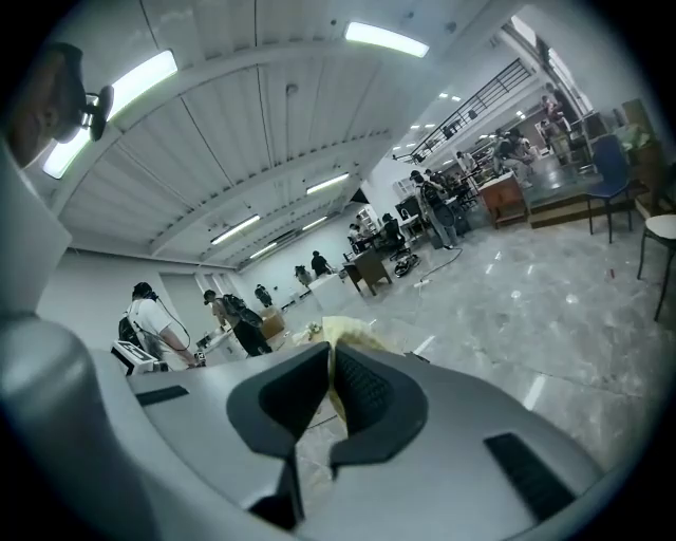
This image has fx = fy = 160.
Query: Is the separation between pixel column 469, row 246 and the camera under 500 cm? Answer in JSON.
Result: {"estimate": true}
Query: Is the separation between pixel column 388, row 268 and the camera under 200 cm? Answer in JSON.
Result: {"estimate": false}
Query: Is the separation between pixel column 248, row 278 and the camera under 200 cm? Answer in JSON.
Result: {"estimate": false}
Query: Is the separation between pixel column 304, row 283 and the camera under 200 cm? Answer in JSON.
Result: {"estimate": false}
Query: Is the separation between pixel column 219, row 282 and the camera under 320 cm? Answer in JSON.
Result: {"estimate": false}
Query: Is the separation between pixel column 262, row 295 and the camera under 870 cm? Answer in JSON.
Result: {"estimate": true}
